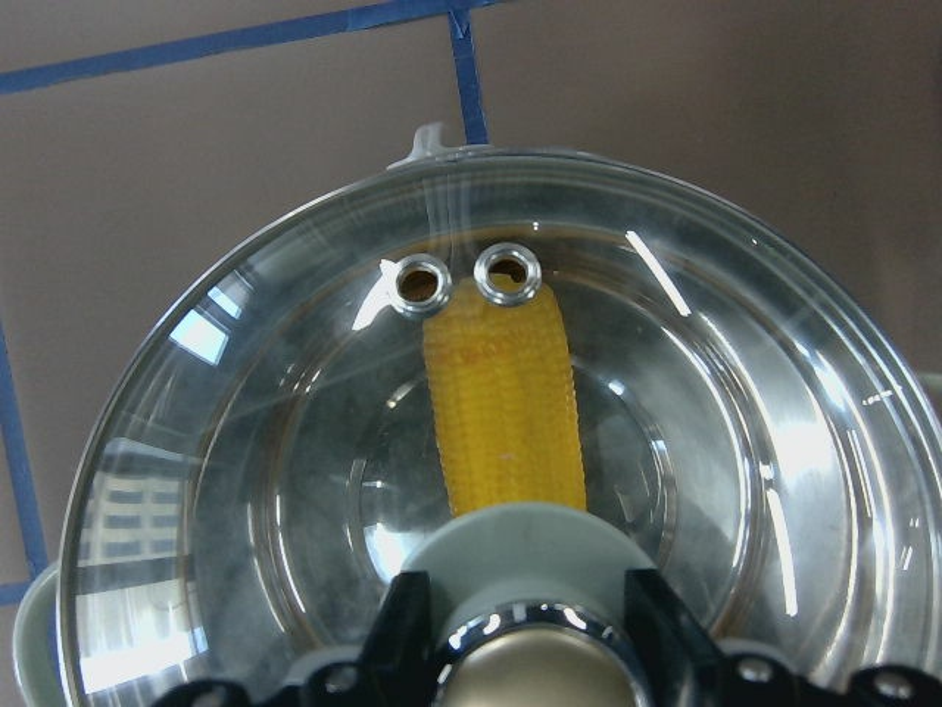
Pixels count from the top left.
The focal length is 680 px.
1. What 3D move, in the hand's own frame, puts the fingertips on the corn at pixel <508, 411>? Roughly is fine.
0 centimeters to the left, 3 centimeters up, 7 centimeters forward
